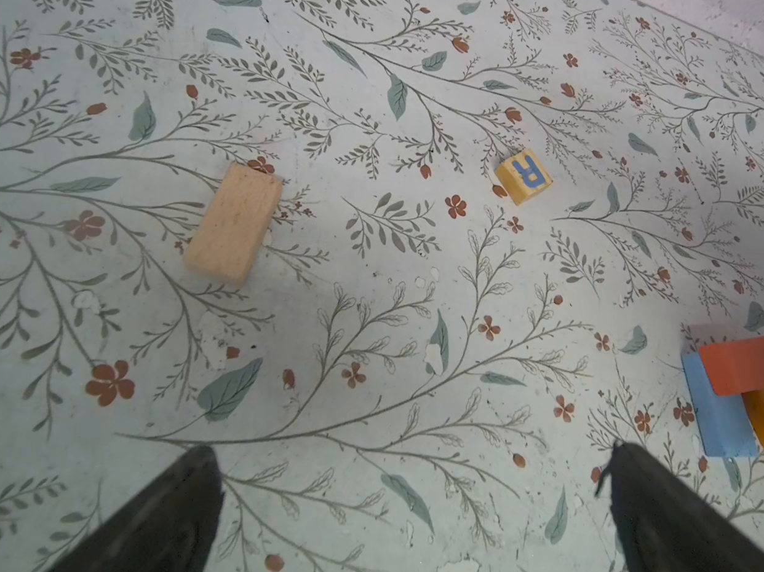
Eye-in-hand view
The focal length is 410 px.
how long the long tan wood block in real life
Answer:
6.1 cm
Identify the one closer to the camera: the small wood block tower or the long tan wood block.
Answer:
The long tan wood block
Please work out how wide the long tan wood block is.
Answer:
3.2 cm
